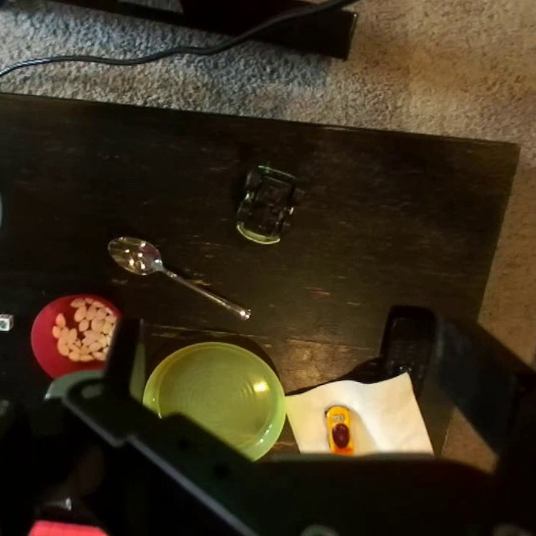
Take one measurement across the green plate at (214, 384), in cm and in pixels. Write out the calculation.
Actual size ~ 18.3 cm
Edges: (160, 363), (284, 421)
Size in pixels = sqrt((284 - 160)**2 + (421 - 363)**2) = 137 px
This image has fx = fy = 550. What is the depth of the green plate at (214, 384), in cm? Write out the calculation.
Depth = focal length * actual size / size in pixels = 550 * 18.3 / 137 = 73.5 cm
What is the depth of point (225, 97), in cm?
102.8
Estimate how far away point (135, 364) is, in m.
0.131
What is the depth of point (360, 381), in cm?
71.0
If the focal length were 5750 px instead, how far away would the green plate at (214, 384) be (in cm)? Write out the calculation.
Depth = focal length * actual size / size in pixels = 5750 * 18.3 / 137 = 768.1 cm
